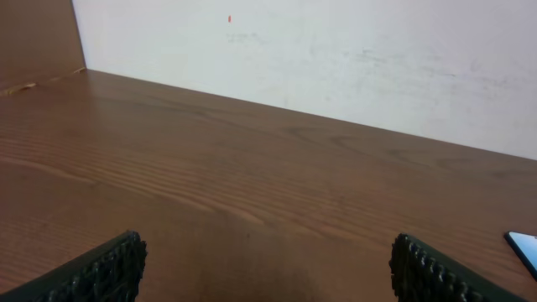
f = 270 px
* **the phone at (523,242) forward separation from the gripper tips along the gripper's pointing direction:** 19cm
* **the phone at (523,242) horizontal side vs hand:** right
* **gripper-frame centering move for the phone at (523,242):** 32cm right and 19cm down
